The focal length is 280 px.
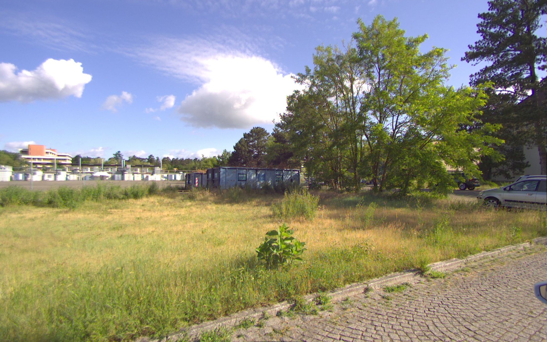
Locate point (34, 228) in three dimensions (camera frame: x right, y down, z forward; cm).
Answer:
(-643, 142, 750)

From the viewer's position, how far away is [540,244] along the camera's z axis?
646 centimetres

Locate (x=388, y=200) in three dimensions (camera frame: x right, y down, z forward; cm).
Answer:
(529, 122, 1313)

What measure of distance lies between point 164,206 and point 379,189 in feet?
39.5

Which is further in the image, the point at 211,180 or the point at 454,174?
the point at 211,180

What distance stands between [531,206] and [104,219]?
1391cm

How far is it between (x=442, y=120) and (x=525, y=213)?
15.3 ft

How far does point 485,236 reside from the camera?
6613 mm

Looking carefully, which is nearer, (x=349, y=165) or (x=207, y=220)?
(x=207, y=220)

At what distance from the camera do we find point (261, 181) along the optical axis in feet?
61.3

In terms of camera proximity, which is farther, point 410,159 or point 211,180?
point 211,180

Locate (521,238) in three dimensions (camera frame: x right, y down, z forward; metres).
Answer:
(5.98, 1.53, 6.81)

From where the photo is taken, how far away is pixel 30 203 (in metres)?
11.9

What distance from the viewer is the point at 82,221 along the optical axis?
848 centimetres

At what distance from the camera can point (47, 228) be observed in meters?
7.23

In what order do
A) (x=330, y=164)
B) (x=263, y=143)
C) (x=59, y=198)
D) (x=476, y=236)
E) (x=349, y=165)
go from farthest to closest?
(x=263, y=143)
(x=349, y=165)
(x=330, y=164)
(x=59, y=198)
(x=476, y=236)

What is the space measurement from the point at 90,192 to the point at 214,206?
656 centimetres

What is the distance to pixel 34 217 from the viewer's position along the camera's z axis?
9.24 m

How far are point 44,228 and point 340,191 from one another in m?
12.9

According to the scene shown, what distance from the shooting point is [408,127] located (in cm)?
1425

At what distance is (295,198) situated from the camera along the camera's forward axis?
9.93 meters

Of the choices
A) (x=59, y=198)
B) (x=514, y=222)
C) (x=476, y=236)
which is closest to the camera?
(x=476, y=236)

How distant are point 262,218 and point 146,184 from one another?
844cm
